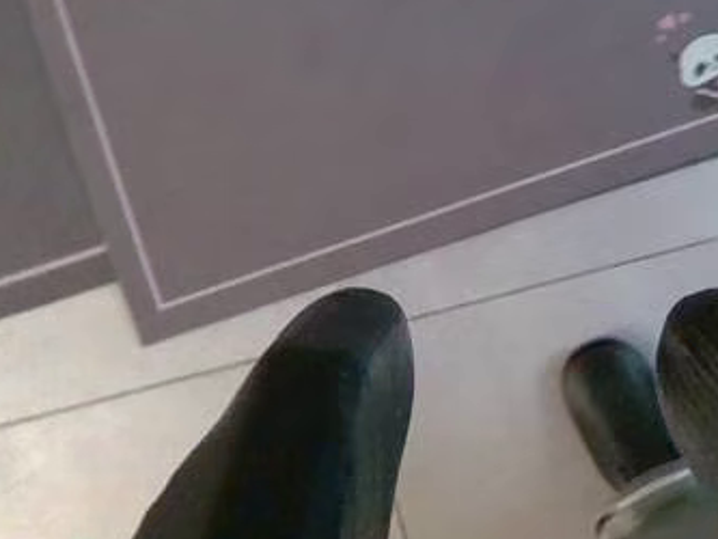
> Checking: how far is the point at column 576, row 494 from my camera right now (cm)? Answer in a sentence.
Relative to the camera, the point at column 576, row 494 sits at a depth of 63.8 centimetres.
> camera to the point at column 693, row 382 distance pls
Answer in cm. Answer in a sentence.
The depth of the point at column 693, row 382 is 8.8 centimetres.
> Which is nearer in depth, the point at column 292, row 335 or the point at column 376, row 16? Answer in a sentence.
Weighing the point at column 292, row 335 against the point at column 376, row 16 for camera distance, the nearer is the point at column 292, row 335.
> Between the point at column 233, row 162 and the point at column 693, row 382, how far is it (cm)? Reply in plain English.
Straight-line distance, the point at column 693, row 382 to the point at column 233, row 162: 60.7 centimetres.
> Measure the straight-line distance from the point at column 171, row 374 to the point at column 576, row 494. Answer in cm. Answer in a sentence.
The distance from the point at column 171, row 374 to the point at column 576, row 494 is 32.2 centimetres.
